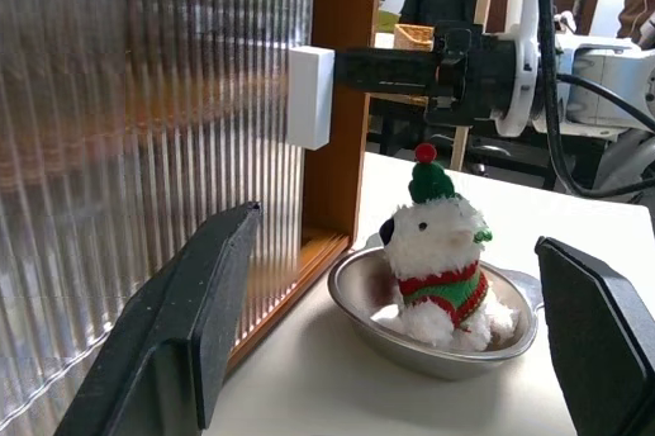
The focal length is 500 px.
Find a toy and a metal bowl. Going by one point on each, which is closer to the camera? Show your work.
Toy: at (435, 238), depth ~ 32.4 cm
Metal bowl: at (361, 280), depth ~ 39.8 cm
Comparison: 32.4 < 39.8
Closer: toy
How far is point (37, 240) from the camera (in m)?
0.17
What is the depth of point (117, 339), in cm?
6.6
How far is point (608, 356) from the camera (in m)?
0.08
